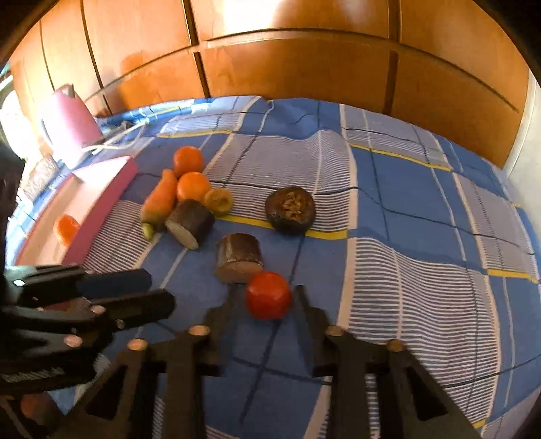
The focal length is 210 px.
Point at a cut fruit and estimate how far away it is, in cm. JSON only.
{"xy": [218, 200], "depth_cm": 17.7}
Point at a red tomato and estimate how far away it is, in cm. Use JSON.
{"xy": [267, 290], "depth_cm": 11.2}
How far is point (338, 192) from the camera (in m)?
0.182
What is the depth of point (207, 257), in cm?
16.3
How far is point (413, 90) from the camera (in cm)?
24.8
